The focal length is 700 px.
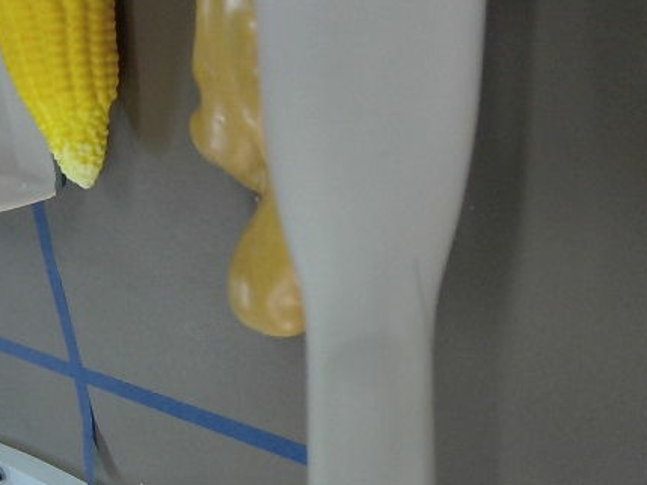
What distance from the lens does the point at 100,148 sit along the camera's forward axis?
0.270m

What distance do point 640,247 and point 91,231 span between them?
0.766 feet

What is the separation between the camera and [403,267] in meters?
0.131

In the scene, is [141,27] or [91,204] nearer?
[141,27]

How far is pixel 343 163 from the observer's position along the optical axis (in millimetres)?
132

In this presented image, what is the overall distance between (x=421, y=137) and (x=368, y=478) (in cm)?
6.4

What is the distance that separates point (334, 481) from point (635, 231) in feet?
0.354

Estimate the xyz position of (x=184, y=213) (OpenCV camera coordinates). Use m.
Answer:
(-0.056, -0.012, 0.280)

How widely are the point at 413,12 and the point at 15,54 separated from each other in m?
0.169

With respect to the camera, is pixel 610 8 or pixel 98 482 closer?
pixel 610 8

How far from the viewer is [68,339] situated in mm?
364

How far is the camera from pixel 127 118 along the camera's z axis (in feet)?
0.923

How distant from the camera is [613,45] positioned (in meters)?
0.173

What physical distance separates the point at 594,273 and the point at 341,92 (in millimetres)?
99

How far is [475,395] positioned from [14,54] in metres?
0.196

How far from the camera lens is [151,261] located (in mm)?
302

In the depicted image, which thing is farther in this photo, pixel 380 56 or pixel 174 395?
pixel 174 395

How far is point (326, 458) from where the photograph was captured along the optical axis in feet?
0.417

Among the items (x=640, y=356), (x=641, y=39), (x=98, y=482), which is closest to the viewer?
(x=641, y=39)

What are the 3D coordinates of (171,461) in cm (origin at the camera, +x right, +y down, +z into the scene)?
(-7.7, 11.0, 34.3)

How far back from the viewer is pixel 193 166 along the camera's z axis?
0.880ft

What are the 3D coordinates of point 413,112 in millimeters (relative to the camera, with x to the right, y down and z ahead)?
(17, -24, 132)

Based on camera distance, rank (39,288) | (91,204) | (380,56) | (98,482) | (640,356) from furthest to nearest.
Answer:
1. (98,482)
2. (39,288)
3. (91,204)
4. (640,356)
5. (380,56)
